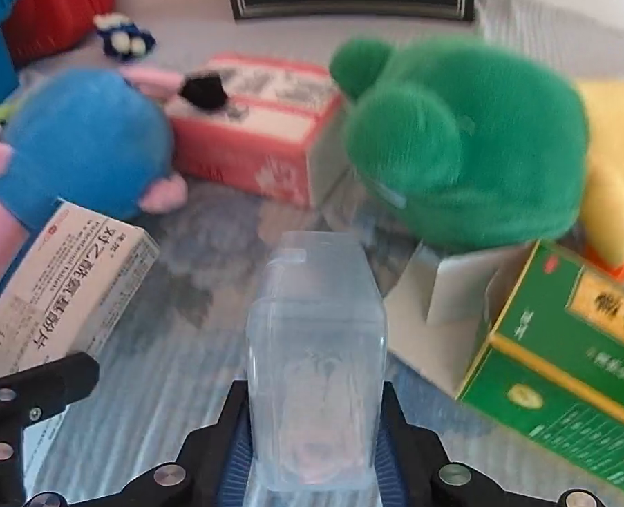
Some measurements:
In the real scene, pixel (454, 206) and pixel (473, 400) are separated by 8 cm, point to point.
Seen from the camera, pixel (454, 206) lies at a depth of 15 cm.
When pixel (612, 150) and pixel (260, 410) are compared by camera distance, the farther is pixel (612, 150).
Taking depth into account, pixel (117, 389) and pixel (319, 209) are 15 cm apart.
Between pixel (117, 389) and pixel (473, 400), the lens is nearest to pixel (473, 400).
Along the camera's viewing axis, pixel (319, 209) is 25 cm out.
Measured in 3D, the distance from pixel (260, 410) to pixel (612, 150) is 18 cm.
